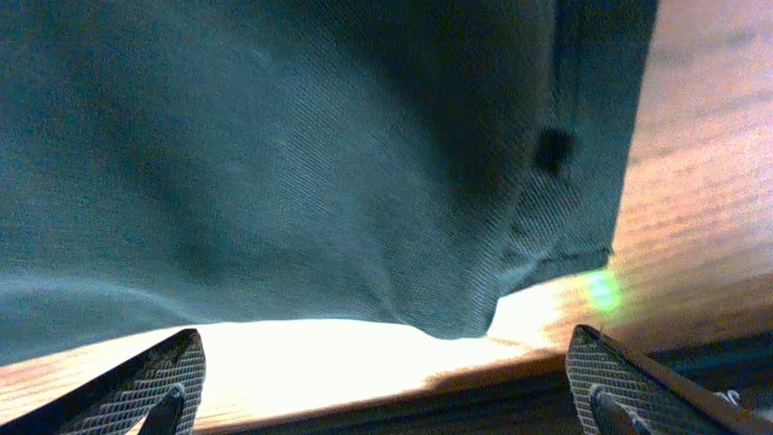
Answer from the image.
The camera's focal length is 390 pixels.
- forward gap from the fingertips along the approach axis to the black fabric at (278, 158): 0.9 in.
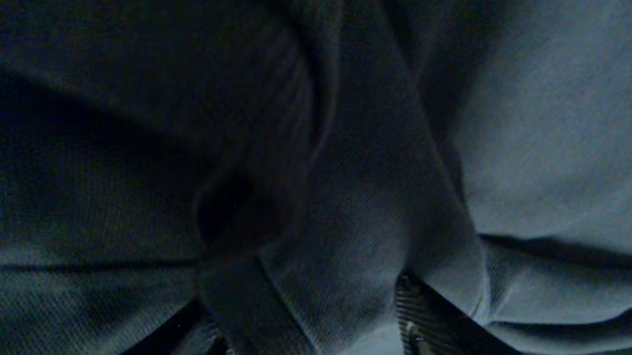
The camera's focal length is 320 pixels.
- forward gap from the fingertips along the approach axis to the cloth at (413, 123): 0.5 in.
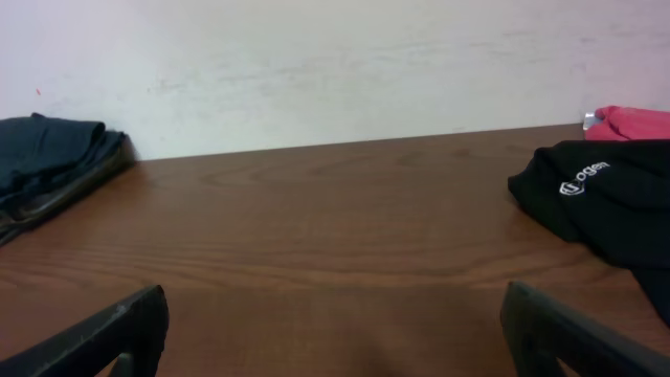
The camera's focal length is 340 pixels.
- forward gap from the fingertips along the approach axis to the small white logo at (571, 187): 9.4 in.
